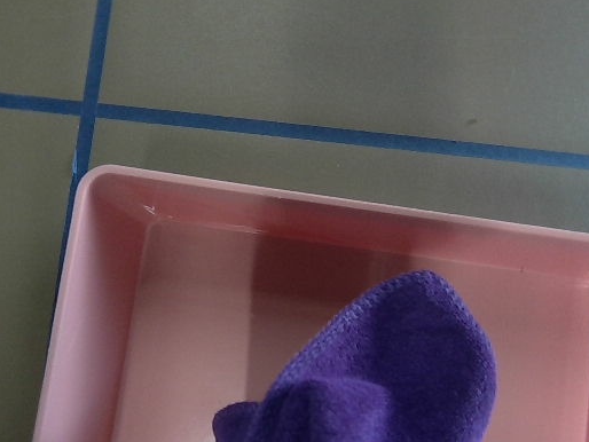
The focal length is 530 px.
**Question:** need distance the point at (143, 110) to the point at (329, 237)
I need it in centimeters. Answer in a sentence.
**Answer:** The distance separating the point at (143, 110) and the point at (329, 237) is roughly 15.1 cm.

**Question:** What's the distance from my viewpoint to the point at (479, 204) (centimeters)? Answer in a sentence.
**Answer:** The point at (479, 204) appears at a camera distance of 35.9 cm.

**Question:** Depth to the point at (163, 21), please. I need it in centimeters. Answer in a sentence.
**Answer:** The photo places the point at (163, 21) at a depth of 36.6 cm.

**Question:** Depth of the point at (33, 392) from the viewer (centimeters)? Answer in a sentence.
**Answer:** Looking through the camera, the point at (33, 392) is about 33.2 cm away.

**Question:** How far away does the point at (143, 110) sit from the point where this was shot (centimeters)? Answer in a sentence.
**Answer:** Looking through the camera, the point at (143, 110) is about 35.8 cm away.

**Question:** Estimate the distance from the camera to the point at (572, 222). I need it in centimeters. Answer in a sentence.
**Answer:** The scene depth at the point at (572, 222) is 35.9 cm.

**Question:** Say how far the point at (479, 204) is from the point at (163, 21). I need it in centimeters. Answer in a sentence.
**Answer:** The distance separating the point at (479, 204) and the point at (163, 21) is roughly 24.8 cm.

